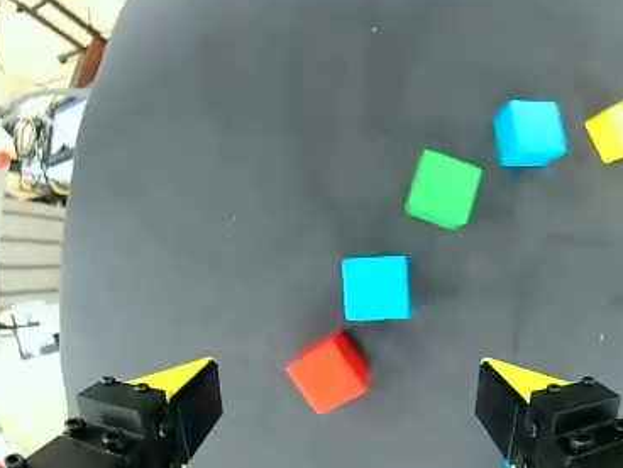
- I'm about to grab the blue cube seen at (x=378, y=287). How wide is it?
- Approximately 3.1 cm.
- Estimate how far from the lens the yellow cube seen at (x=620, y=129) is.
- 16.3 cm.
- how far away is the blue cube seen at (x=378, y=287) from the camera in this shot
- Its depth is about 16.5 cm.
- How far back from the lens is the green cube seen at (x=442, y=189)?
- Somewhere near 16.5 cm.
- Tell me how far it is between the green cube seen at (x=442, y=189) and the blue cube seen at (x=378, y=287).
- It's about 5.5 cm.
